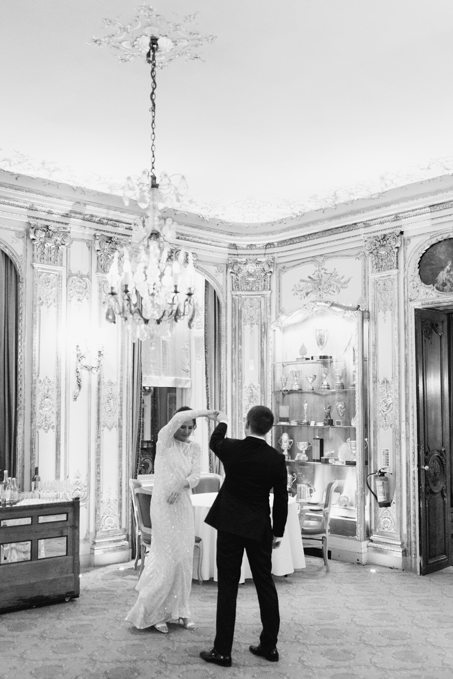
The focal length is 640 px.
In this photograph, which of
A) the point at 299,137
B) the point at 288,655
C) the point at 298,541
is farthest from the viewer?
the point at 298,541

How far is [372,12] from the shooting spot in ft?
11.8

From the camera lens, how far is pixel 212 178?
624 centimetres

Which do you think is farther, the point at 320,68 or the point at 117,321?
the point at 117,321

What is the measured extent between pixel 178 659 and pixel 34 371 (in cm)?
332

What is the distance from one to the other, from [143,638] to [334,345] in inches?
161

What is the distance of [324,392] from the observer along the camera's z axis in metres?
7.50

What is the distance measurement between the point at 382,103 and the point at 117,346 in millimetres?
3785

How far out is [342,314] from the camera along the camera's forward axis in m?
7.26

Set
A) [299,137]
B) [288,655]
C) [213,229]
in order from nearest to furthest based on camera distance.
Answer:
[288,655] < [299,137] < [213,229]

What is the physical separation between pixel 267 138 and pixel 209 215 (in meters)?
2.23

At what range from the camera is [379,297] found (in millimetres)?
6988

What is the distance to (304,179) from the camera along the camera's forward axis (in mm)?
6262

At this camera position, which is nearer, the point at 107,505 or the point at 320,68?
the point at 320,68

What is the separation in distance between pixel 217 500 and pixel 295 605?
183cm

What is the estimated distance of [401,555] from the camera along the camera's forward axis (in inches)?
256

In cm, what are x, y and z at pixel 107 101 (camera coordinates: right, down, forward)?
(-86, -173, 464)

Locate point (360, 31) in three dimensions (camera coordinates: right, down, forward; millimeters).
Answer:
(791, -1818, 3783)

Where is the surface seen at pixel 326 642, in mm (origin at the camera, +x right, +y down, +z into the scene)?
(688, 2089, 4414)

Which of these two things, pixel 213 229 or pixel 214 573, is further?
pixel 213 229

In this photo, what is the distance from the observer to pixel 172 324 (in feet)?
14.5

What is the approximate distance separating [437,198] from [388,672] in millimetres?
4423

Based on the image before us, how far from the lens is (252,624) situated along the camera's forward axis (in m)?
4.79
